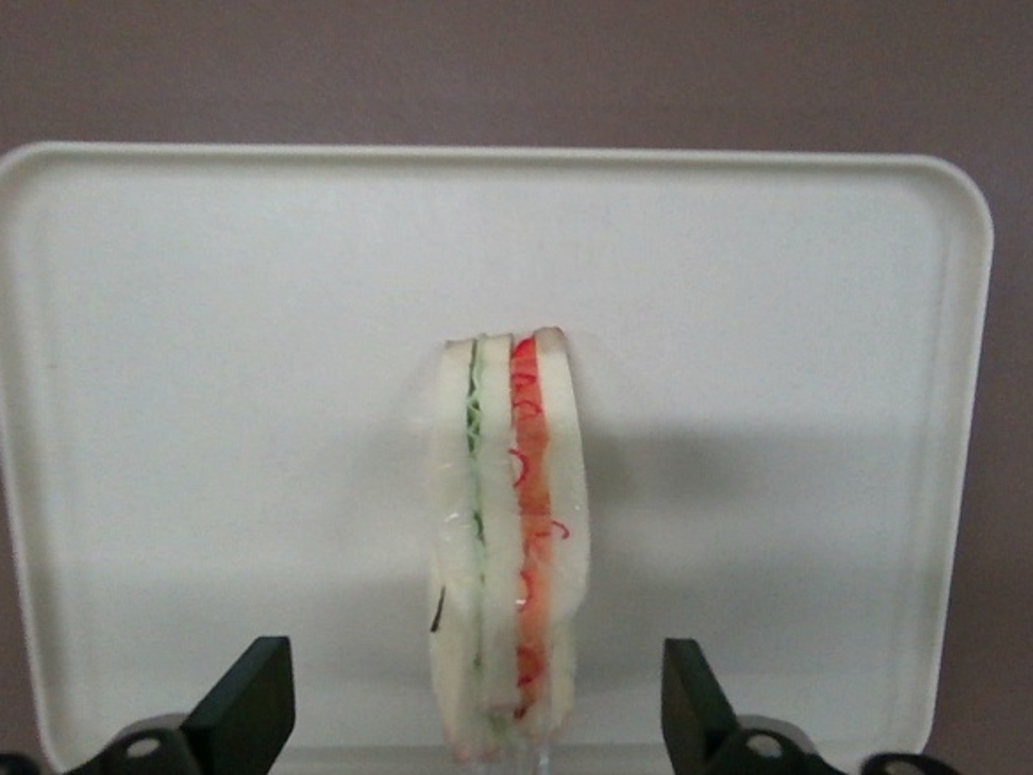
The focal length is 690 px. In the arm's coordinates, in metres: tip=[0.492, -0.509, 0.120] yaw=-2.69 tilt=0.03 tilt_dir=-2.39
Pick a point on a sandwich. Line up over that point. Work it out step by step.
Sandwich: at (503, 540)
Going straight down, the gripper lands at: (487, 597)
Gap right in the image ≈ 0.005 m
Gap up in the image ≈ 0.014 m
Image right, in the arm's axes = (cos(yaw), sin(yaw)) = (cos(-2.69), sin(-2.69)) = (-0.900, -0.436)
Image up, in the arm's axes = (-sin(yaw), cos(yaw)) = (0.436, -0.900)
Move = gap right × image right + gap up × image up = 0.005 × (-0.900, -0.436) + 0.014 × (0.436, -0.900) = (0.002, -0.015) m
Target = tip + move = (0.492, -0.509) + (0.002, -0.015) = (0.494, -0.524) m
Distance to move = √(0.002² + (-0.015)²) = 0.015 m
Lined up before the move (within 0.02 m)? 0.015 < 0.02, so yes
